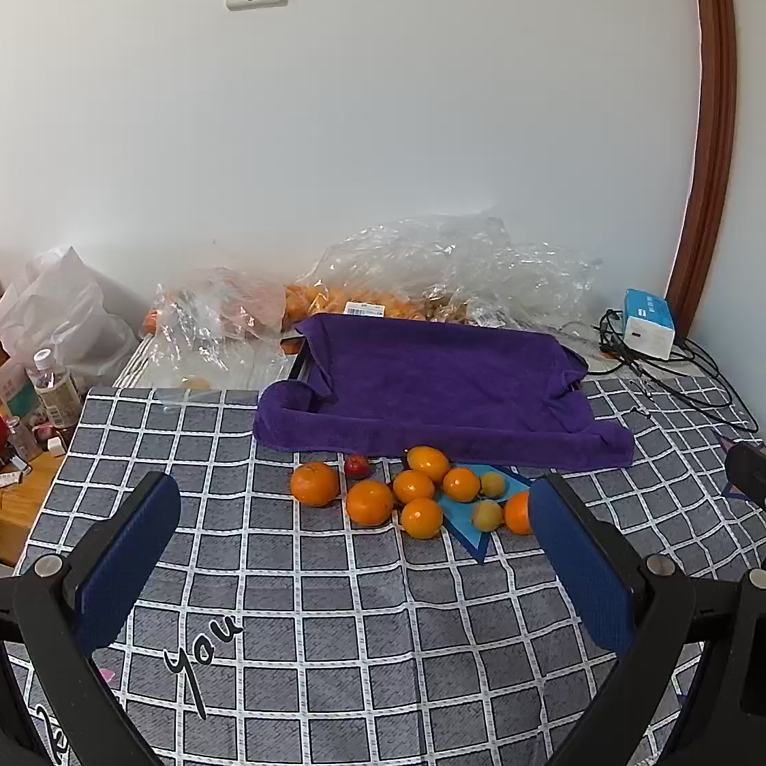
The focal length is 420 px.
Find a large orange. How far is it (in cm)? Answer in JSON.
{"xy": [314, 484], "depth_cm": 33.6}
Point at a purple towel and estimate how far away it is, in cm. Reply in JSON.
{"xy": [477, 394], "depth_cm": 47.0}
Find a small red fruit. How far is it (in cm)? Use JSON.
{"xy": [356, 465], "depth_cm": 36.6}
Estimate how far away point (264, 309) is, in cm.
52.9
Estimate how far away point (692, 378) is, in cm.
50.2
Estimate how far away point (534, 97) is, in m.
0.515
